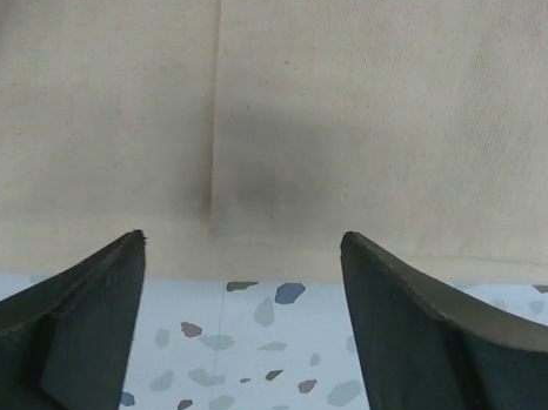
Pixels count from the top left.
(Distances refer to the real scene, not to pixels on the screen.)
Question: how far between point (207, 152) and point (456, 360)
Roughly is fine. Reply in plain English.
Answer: It's about 122mm.

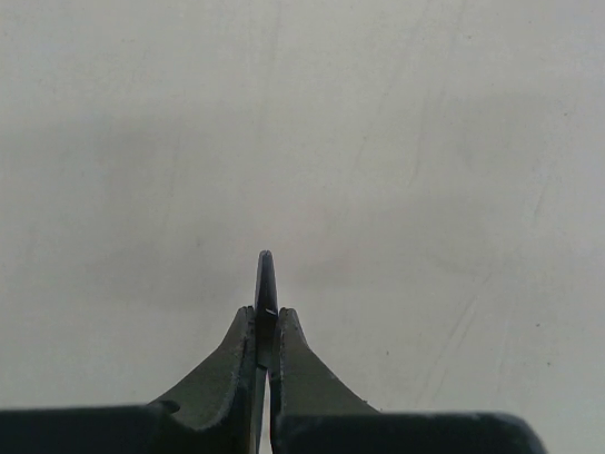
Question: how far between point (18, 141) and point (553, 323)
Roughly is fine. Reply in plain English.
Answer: It's about 263mm.

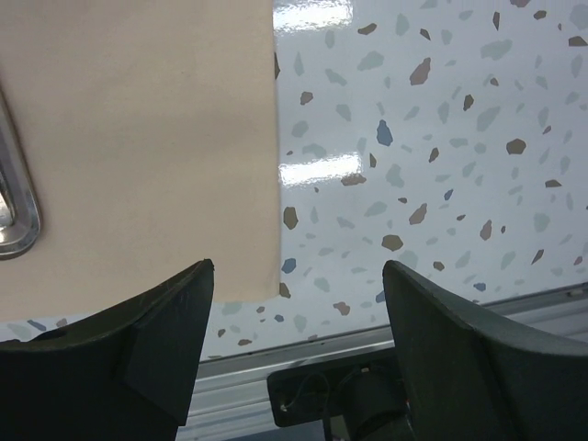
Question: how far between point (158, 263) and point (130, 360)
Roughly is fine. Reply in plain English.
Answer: It's about 239mm.

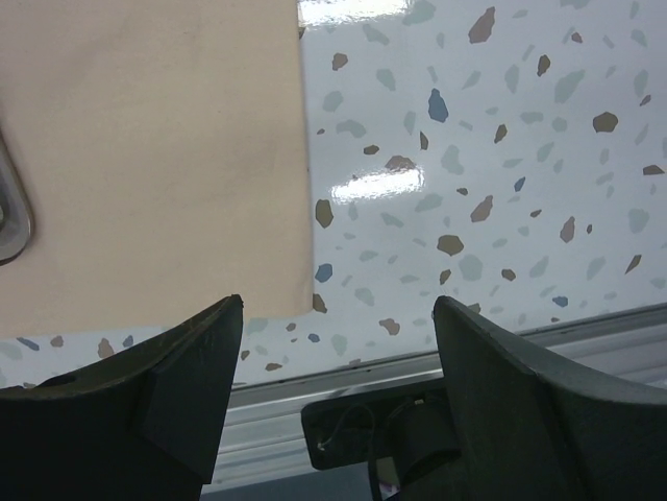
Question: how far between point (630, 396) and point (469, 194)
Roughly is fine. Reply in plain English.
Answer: It's about 253mm.

